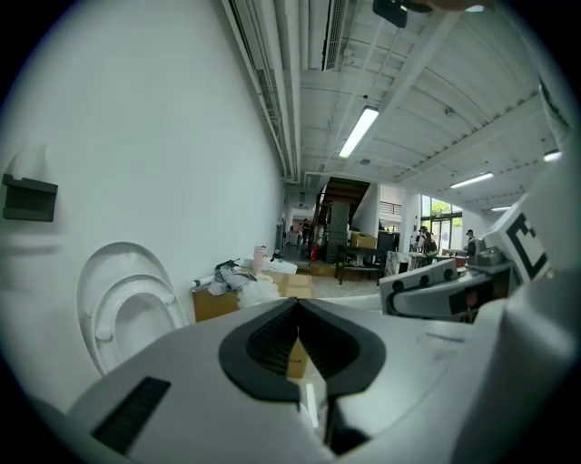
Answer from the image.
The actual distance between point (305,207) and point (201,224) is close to 402cm.
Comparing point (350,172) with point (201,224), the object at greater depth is point (350,172).
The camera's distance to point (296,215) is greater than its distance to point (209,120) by 404cm.
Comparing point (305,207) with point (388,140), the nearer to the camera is point (388,140).
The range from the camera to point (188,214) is 73cm.
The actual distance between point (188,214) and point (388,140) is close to 321cm.
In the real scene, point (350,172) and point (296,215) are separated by 224cm, point to point.
